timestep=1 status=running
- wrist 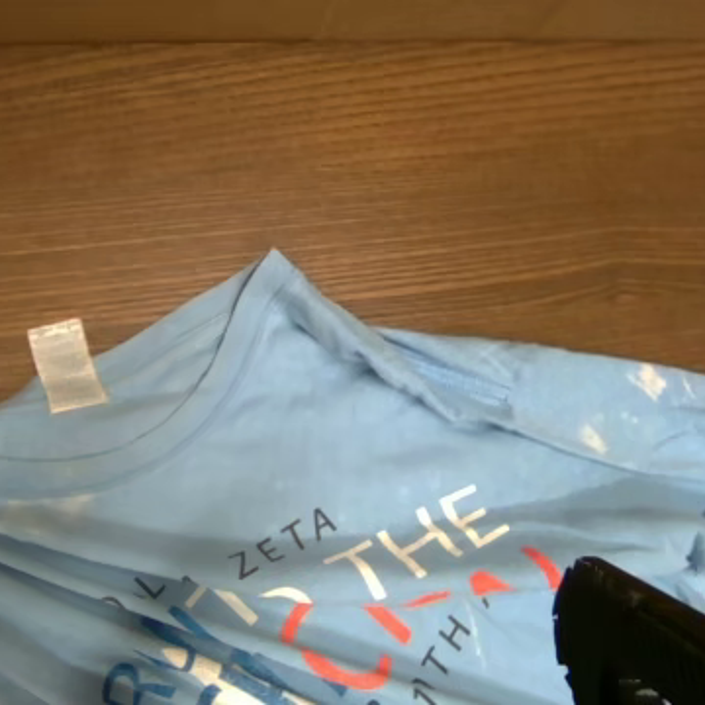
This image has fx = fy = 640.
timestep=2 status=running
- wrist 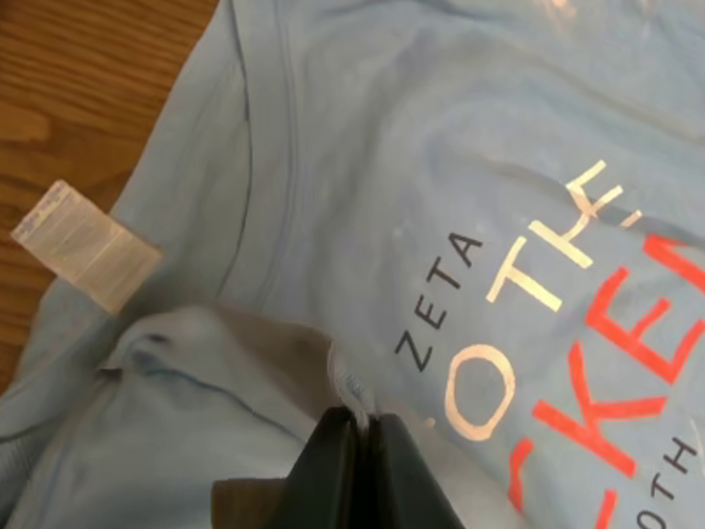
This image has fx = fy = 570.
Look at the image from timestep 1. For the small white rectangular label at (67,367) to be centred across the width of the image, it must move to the right.
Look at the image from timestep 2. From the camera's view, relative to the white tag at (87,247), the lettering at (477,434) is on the right.
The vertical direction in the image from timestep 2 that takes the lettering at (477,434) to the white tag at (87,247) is up.
